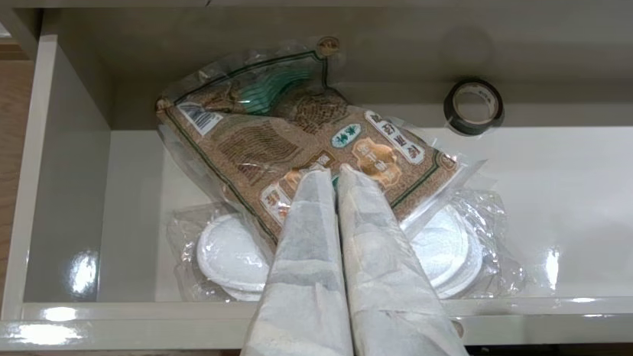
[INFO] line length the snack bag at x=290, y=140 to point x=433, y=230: 6.9 in
